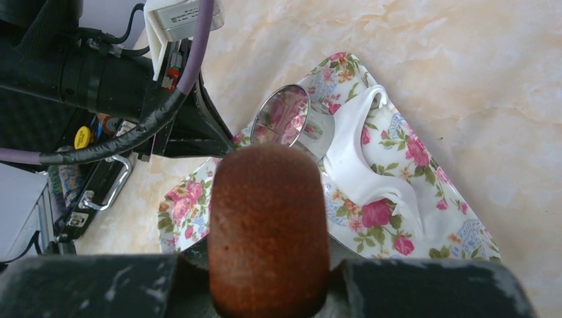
Prompt: Looking at this photo, what's the depth of the point at [281, 139]?
A) 186mm
B) 265mm
Response: B

Prompt: Checking: how far is the point at [469, 232] from my camera right now?
A) 54mm
B) 174mm
C) 97mm
Response: B

Prompt: Depth to the point at [511, 191], please.
A) 509mm
B) 174mm
C) 872mm
D) 297mm
Response: B

Prompt: How far is the point at [287, 34] from me, looking through this camera?
A) 334mm
B) 543mm
Response: A

Prompt: Given the point at [14, 52] and the point at [201, 26], return the one farther from the camera.
A) the point at [201, 26]
B) the point at [14, 52]
Response: B

Prompt: is the point at [499, 260] closer than 80mm to the camera
A) No
B) Yes
Response: A

Prompt: Give me the direct distance from the point at [281, 139] to the point at [14, 52].
A) 44mm
B) 21mm
C) 94mm
D) 201mm
Response: D

